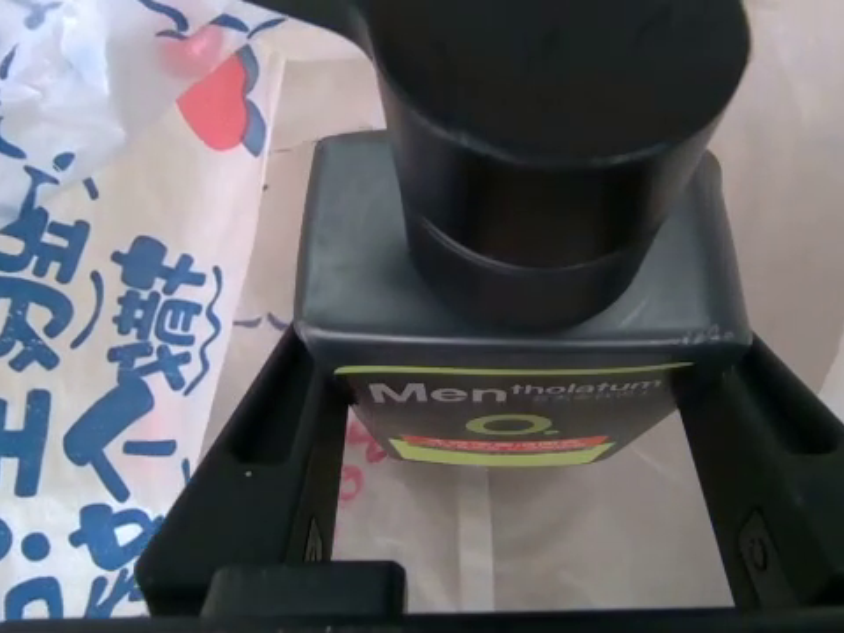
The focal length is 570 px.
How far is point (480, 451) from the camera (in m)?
0.133
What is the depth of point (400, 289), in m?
0.079
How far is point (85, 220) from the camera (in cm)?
12.6
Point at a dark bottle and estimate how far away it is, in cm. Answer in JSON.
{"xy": [517, 278], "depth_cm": 6.3}
